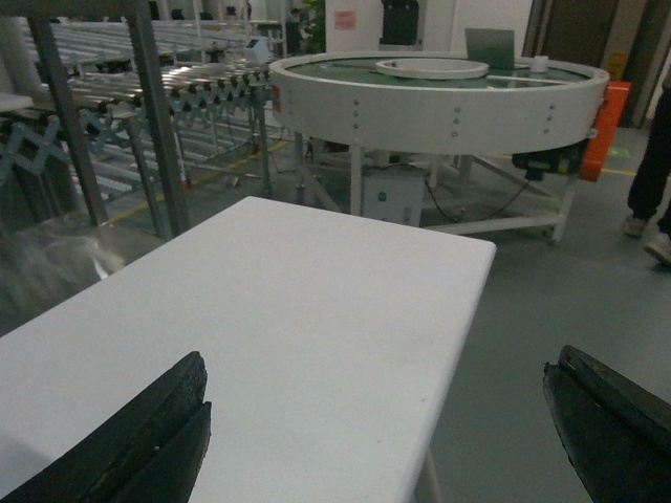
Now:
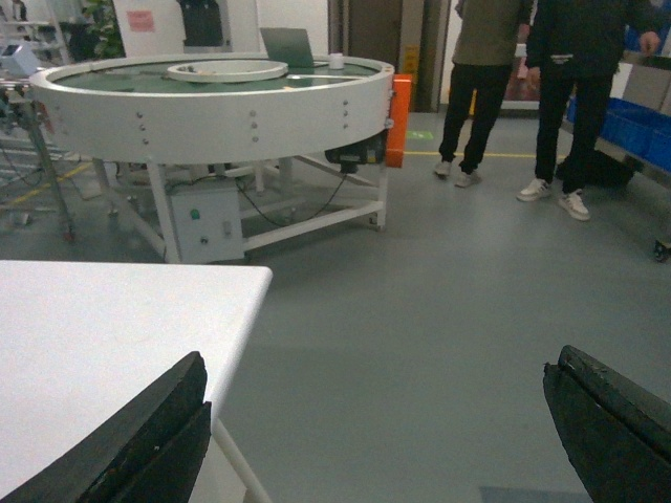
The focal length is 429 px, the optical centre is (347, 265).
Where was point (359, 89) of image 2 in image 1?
[568, 94]
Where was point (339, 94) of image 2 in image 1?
[546, 98]
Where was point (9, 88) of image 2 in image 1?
[251, 74]
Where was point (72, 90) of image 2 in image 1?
[304, 77]
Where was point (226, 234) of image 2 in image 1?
[406, 220]
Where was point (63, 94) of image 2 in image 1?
[296, 80]
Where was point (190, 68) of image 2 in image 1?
[393, 64]
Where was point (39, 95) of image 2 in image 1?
[275, 80]
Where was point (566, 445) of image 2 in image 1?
on the gripper
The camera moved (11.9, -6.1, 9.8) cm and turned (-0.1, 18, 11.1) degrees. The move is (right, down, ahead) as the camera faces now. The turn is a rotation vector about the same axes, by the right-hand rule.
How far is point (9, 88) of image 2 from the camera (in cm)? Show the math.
In image 1: (251, 74)
Lens distortion: small
Without the rotation = (251, 74) rotated by (0.1, -18, -11.1) degrees = (51, 84)
Disparity in x = 51 - 9 = 42 px
Pixels from centre = 51 - 347 = -296 px
Depth = (focal length · move right - pixels from centre · move ahead) / disparity = (429 · 11.9 - (-296) · 9.8) / 42 = (5105.1 - (-2900.8)) / 42 = 8005.9 / 42 = 190.6 cm
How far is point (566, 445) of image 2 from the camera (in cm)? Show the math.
In image 1: it moves with the camera, so can't triangulate
Depth ≈ 9.5 cm
